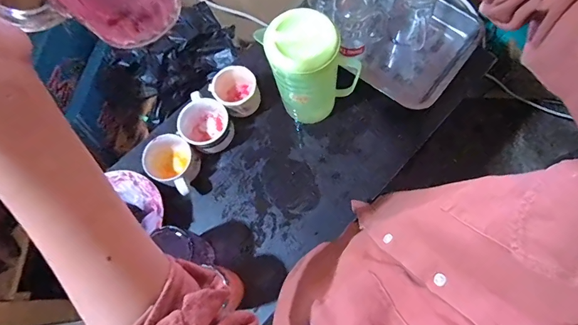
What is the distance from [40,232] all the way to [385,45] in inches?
26.55

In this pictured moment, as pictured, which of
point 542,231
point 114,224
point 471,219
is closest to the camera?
point 542,231

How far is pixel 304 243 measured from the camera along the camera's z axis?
0.63 metres

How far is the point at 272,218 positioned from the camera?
658 millimetres

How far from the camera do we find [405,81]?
69.2cm

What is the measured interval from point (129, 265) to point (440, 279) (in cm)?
23.2

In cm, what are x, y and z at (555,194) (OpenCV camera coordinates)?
(16.6, 2.0, 21.2)

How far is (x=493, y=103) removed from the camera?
21.96 inches

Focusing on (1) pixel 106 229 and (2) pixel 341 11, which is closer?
(1) pixel 106 229

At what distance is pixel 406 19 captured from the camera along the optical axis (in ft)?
2.34

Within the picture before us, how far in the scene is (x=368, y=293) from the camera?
12.10 inches

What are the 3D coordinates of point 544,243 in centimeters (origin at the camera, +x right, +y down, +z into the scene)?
(15.4, 4.9, 20.7)

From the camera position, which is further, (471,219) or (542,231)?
(471,219)

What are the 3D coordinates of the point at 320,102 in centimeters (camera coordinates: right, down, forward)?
(5.9, -11.2, 68.0)

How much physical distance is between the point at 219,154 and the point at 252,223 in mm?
147

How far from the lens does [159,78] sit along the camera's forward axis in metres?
0.79

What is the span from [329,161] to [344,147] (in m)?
0.04

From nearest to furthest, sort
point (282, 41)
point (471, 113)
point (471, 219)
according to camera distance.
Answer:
point (471, 219) < point (282, 41) < point (471, 113)

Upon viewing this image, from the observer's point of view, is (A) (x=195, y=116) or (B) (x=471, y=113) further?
(A) (x=195, y=116)

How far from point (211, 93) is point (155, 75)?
0.18 metres

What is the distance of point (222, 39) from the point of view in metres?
0.81

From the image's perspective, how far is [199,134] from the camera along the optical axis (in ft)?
2.28

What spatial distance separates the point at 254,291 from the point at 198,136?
0.959ft
